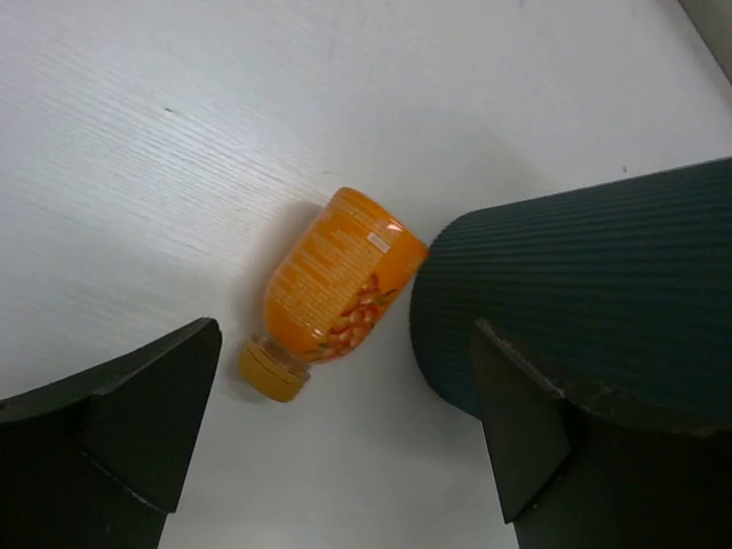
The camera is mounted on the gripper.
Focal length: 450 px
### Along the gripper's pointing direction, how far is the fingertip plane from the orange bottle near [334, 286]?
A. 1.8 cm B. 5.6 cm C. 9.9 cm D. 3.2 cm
B

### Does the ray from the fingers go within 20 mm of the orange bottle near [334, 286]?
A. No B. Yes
A

